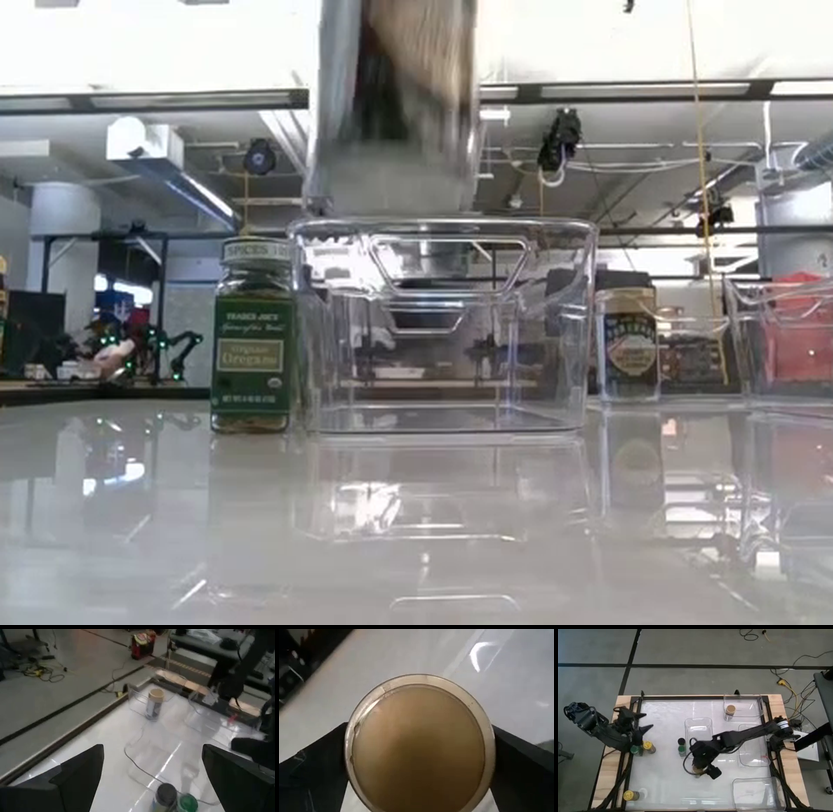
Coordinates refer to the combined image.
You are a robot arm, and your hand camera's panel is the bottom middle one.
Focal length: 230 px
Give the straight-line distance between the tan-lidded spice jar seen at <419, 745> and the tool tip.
2.3 cm
